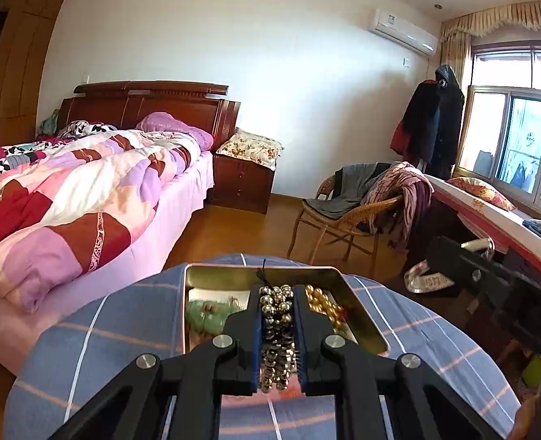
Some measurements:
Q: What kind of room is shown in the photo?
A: A bedroom
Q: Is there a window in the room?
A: Yes, there is
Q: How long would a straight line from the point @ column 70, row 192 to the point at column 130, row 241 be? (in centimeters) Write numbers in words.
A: Twenty-seven centimetres
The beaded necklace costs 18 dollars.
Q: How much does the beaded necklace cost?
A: 18 dollars
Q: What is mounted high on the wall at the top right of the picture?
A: An air conditioner
